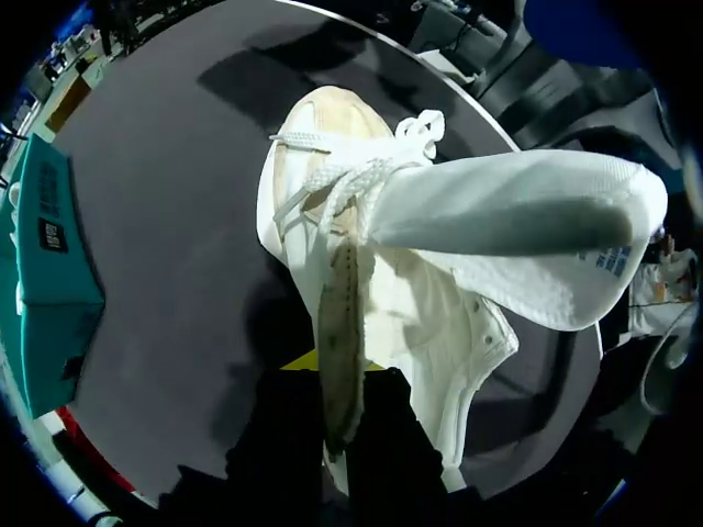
Query: Now find how far the surface at (256, 181) is from the surface at (219, 390). Use meters. Answer in JSON.
Result: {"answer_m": 0.224}
Query: Taking 0.5 m as the threshold, is the surface at (209, 292) beyond it from the camera? Answer in JSON.
Result: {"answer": false}
Query: Please tell me the depth of the surface at (365, 64) as seen from the camera. Use meters. Answer in JSON.
Result: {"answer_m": 0.267}
Query: Tell me the distance from the viewpoint to the surface at (219, 390). Use meters. Answer in JSON.
Result: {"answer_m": 0.191}
Query: If I'm looking through this camera, how far away is the surface at (256, 181) in meters? Answer in JSON.
Result: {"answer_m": 0.221}
Query: how far away is the surface at (387, 75) from the camera in this shot
Use meters. Answer in JSON.
Result: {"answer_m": 0.269}
Query: Say the depth of the surface at (202, 270). Use meters. Answer in JSON.
Result: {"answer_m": 0.203}
